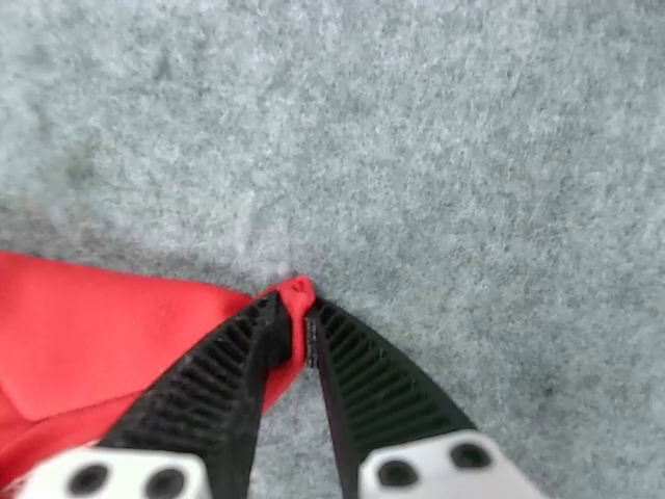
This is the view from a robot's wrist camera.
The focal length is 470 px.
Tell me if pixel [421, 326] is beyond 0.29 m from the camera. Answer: no
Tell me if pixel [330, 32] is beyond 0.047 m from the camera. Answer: yes
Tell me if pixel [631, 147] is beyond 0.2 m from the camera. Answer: no
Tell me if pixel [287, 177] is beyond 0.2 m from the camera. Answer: no
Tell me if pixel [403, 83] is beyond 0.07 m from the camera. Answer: yes
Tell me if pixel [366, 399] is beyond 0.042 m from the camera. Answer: yes
